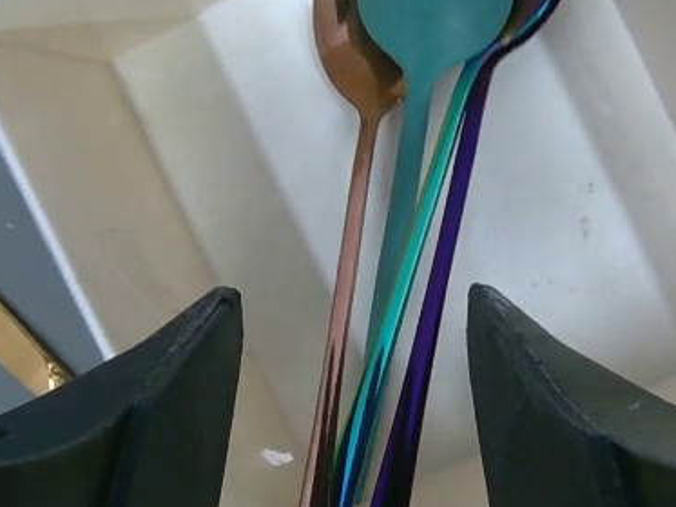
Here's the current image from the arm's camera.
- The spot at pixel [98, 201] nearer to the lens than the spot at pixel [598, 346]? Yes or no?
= yes
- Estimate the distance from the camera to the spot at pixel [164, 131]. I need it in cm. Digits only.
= 21.8
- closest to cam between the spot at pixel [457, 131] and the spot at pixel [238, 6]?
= spot at pixel [457, 131]
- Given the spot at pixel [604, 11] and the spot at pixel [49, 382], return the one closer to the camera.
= spot at pixel [604, 11]
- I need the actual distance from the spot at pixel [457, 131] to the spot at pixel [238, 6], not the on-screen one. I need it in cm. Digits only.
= 7.9
